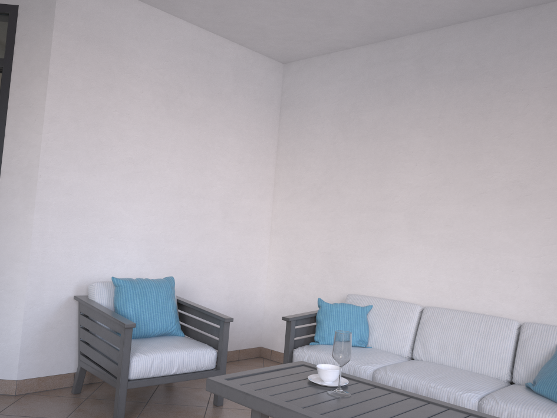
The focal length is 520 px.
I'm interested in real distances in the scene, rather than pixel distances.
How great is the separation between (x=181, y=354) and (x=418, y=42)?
3003 mm

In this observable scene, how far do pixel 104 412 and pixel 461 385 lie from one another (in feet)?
7.08

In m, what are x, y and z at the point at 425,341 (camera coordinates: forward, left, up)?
(3.64, -1.02, -0.92)

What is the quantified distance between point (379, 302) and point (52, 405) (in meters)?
2.38

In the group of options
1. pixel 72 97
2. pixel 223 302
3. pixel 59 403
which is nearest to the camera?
pixel 59 403

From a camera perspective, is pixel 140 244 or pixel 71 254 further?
pixel 140 244

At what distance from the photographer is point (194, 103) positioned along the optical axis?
14.5ft

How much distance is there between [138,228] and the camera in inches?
159

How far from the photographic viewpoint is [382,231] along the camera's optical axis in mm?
4288

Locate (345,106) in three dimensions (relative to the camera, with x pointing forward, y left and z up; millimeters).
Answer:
(4664, -593, 913)

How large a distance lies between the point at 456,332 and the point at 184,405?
6.20ft

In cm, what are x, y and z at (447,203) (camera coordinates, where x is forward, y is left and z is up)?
(393, -127, 4)

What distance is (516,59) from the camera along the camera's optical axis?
12.1 ft

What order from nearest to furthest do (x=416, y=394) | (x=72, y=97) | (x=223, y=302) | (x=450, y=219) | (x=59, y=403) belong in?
(x=416, y=394), (x=59, y=403), (x=72, y=97), (x=450, y=219), (x=223, y=302)

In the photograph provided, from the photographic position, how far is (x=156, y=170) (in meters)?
4.16

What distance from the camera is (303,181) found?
16.1 feet

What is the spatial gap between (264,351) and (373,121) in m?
2.39

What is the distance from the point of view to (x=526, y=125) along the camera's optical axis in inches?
142

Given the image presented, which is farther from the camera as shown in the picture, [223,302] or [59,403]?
[223,302]

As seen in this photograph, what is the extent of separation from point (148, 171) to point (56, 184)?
748 millimetres

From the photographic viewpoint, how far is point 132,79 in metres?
3.98

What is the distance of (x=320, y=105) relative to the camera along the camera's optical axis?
4859mm

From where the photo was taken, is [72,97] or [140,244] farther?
[140,244]
